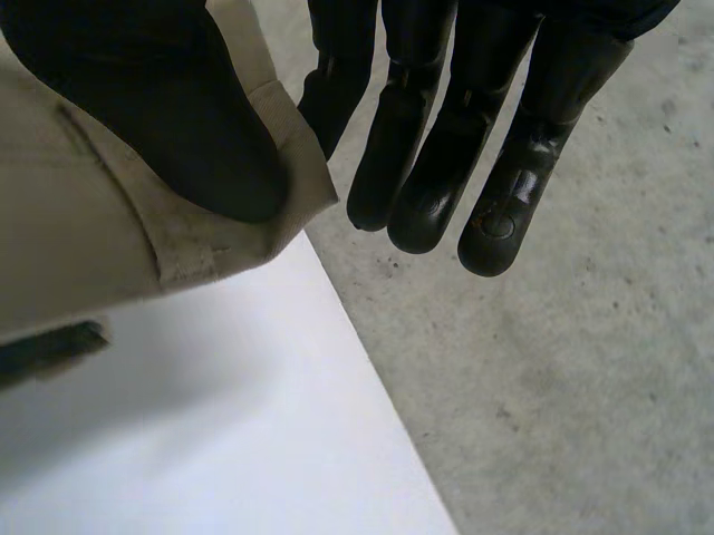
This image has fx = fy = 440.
Q1. How long would a straight line from the spot at x=649, y=354 to the spot at x=674, y=279 be? (in centimeters) Leave out the unit.
A1. 8.1

Q2. What's the camera's distance to the spot at x=469, y=358? (in centimeters) Leave out the unit.
A2. 50.2

Q3. Kindly provide the distance between the spot at x=426, y=320 and the spot at x=672, y=51. (in centimeters) Leave out the unit.
A3. 37.7

Q4. The spot at x=426, y=320 closer than 40 centimetres to the lens?
A4. No.

Q5. Give me the depth of the spot at x=368, y=328. (in centimeters) Leave out the unit.
A5. 53.7

